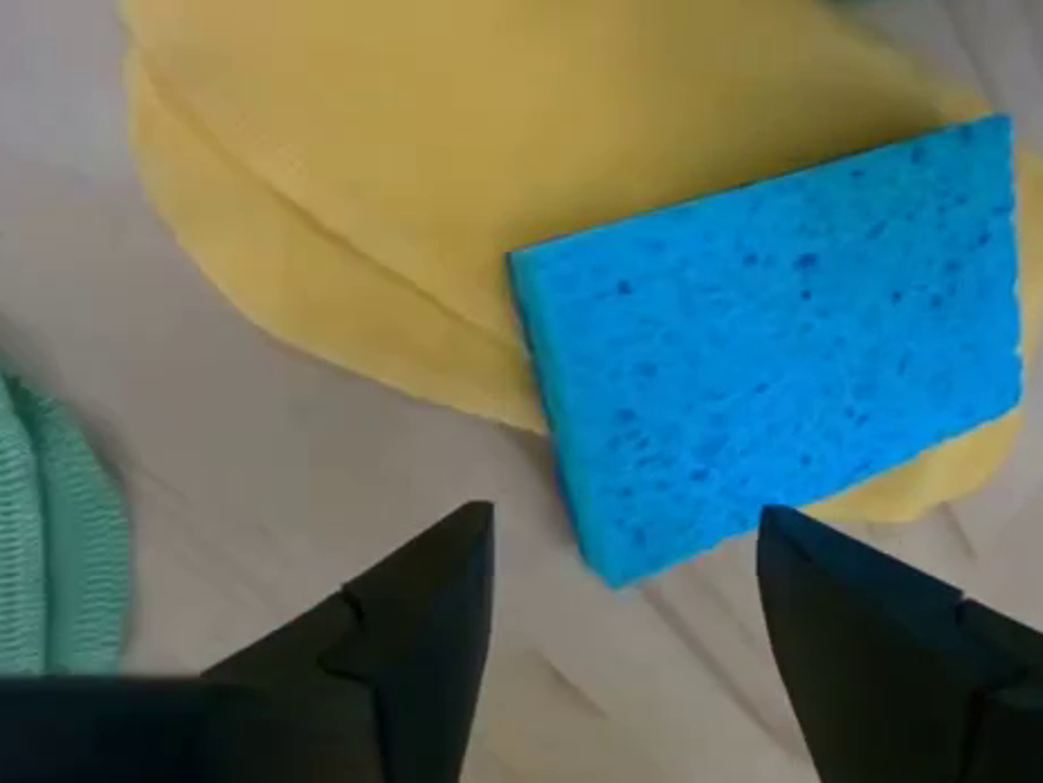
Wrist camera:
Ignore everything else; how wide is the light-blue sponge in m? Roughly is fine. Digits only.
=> 0.06
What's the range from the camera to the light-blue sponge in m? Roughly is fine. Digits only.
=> 0.14
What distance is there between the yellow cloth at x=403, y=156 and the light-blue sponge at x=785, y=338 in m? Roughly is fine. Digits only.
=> 0.08
